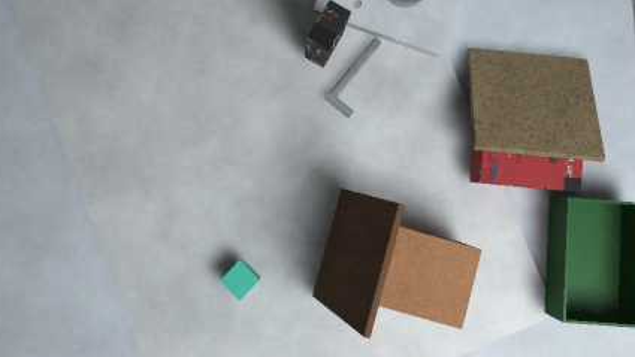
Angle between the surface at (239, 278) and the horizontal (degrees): 0
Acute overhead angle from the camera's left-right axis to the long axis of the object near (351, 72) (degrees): 51
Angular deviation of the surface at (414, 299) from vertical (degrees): 90
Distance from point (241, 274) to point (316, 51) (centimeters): 21
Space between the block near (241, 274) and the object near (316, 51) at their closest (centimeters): 20
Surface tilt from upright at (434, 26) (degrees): 90
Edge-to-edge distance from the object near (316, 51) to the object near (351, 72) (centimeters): 2
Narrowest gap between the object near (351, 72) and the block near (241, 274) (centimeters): 17
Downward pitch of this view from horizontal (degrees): 88
